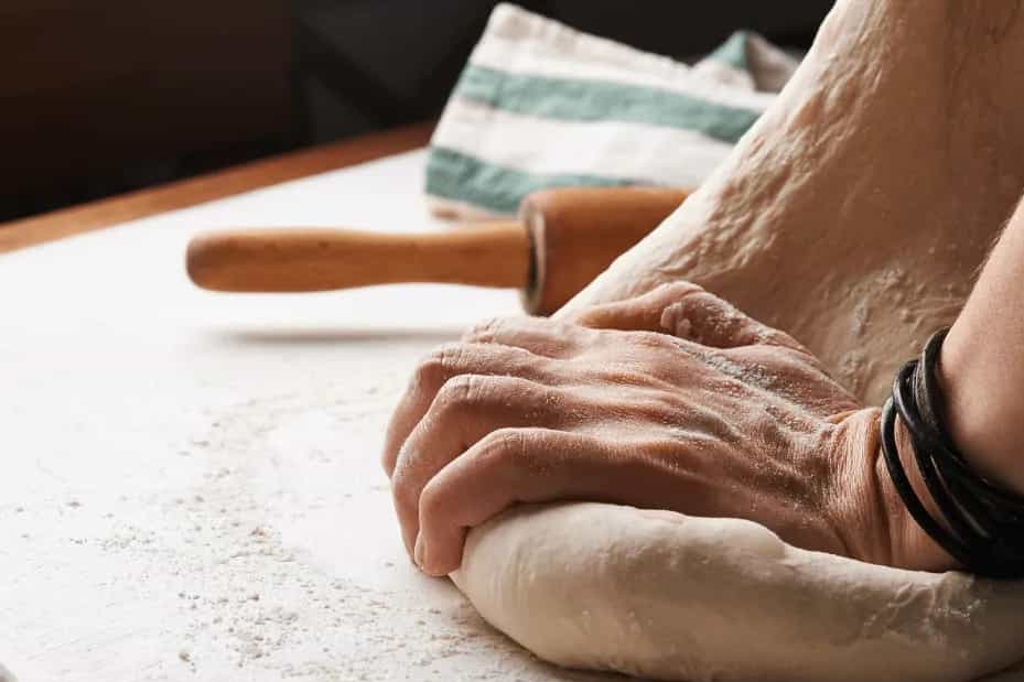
Operator: Between the black bracelet and the wooden rolling pin @ <456, 255>, which is further from where the shot was taken? Reply in plain English.
Robot: The wooden rolling pin lies farther out.
Operator: Let me check the distance from the kneaded dough @ <768, 599> to the black bracelet @ <963, 489>. Reply in plain English.
Robot: roughly 6.3 cm
Operator: In this picture, how far from the camera is the kneaded dough @ <768, 599>? Reply in plain English.
Robot: The depth is 59.8 cm.
